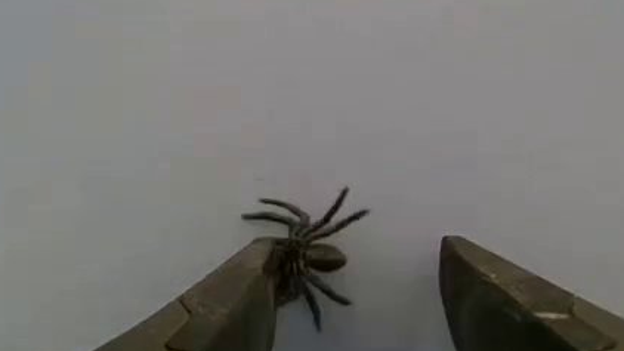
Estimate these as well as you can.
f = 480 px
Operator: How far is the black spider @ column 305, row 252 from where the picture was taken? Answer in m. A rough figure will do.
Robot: 0.11 metres
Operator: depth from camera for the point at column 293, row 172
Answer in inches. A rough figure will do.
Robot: 5 inches
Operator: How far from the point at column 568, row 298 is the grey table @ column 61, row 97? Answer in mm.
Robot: 121 millimetres
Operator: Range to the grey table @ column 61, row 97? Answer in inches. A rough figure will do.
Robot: 5 inches
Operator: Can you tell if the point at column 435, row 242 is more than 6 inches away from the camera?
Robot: no
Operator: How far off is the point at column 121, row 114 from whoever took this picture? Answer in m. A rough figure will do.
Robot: 0.12 metres
